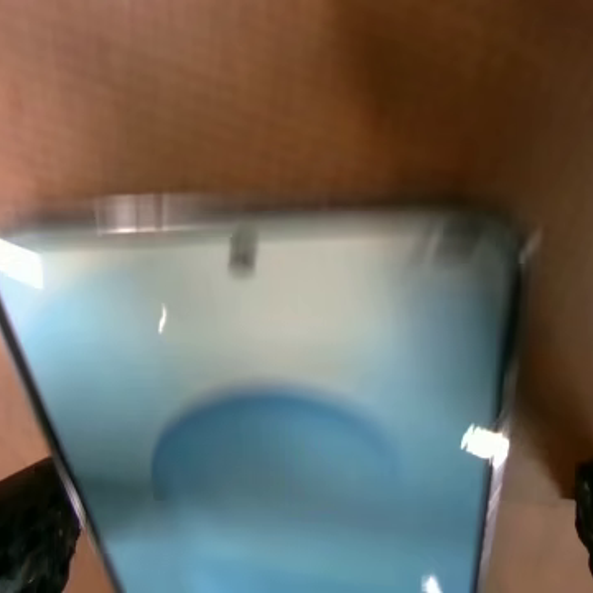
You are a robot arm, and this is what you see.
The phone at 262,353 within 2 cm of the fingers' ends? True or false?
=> False
